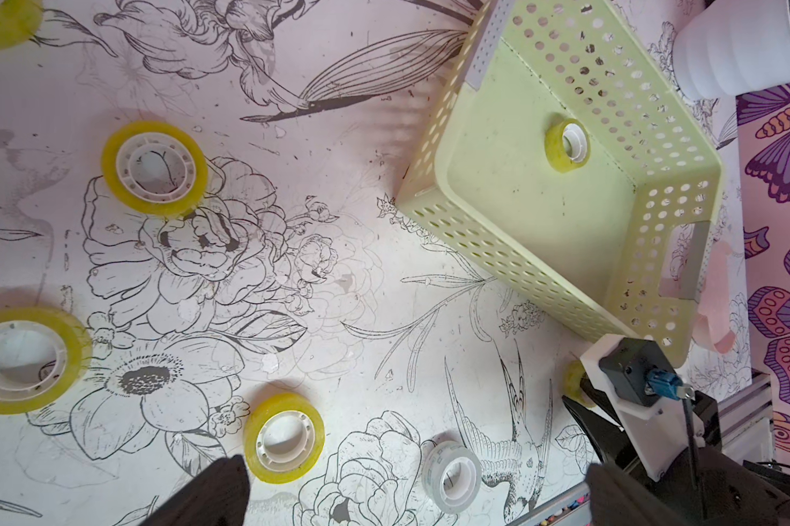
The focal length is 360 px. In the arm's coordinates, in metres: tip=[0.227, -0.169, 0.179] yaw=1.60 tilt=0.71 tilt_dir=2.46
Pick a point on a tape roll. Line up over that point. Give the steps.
Tape roll: pixel (17, 357)
Going straight down, the gripper lands at: (297, 369)
Gap right in the image ≈ -0.136 m
Gap up in the image ≈ 0.018 m
Image right, in the arm's axes = (cos(yaw), sin(yaw)) = (cos(1.60), sin(1.60)) = (-0.029, 1.000)
Image up, in the arm's axes = (-sin(yaw), cos(yaw)) = (-1.000, -0.029)
Move = gap right × image right + gap up × image up = -0.136 × (-0.029, 1.000) + 0.018 × (-1.000, -0.029) = (-0.014, -0.137) m
Target = tip + move = (0.227, -0.169) + (-0.014, -0.137) = (0.213, -0.306) m
Distance to move = √((-0.014)² + (-0.137)²) = 0.138 m
Lined up before the move (within 0.02 m)? 0.138 ≥ 0.02, so no
